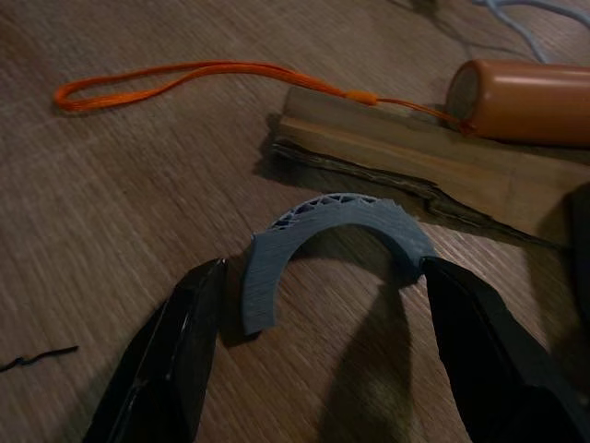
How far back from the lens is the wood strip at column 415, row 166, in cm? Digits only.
12.6

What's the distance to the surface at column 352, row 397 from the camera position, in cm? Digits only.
9.7

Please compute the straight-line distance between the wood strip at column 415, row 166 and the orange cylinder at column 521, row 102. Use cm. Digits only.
4.8

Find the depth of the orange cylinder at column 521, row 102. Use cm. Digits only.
13.4

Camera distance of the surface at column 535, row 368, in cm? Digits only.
6.4

